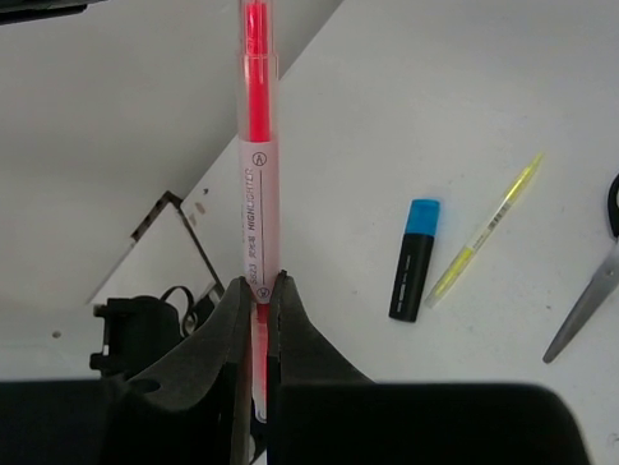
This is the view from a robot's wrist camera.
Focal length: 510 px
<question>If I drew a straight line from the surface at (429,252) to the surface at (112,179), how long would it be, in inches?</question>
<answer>Somewhere around 18.2 inches.</answer>
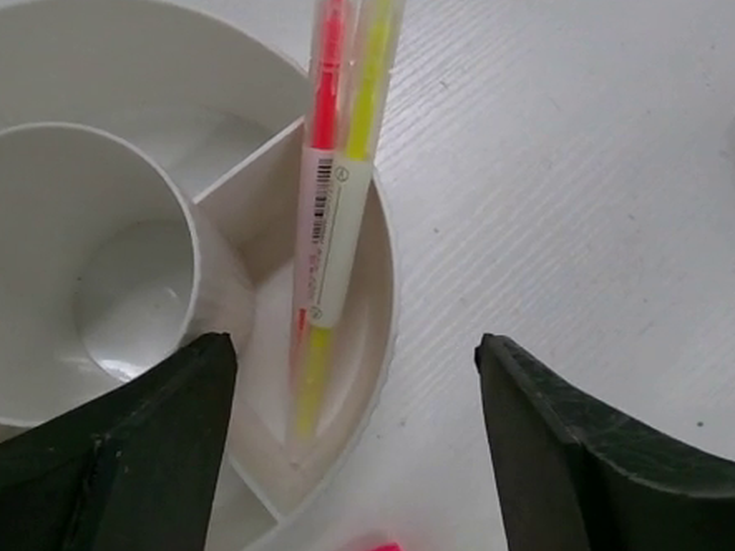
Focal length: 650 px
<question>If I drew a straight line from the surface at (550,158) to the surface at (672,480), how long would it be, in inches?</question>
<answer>Somewhere around 8.4 inches.</answer>
